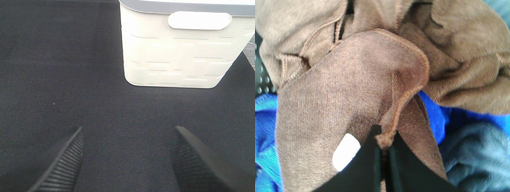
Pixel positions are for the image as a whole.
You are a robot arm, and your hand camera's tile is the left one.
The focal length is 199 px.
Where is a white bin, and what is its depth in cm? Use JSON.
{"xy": [175, 56], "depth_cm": 36.2}
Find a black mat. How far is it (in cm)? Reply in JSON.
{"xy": [60, 60], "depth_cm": 49.1}
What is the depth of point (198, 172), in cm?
9.0
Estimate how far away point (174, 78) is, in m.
0.416
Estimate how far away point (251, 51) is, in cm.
53.7
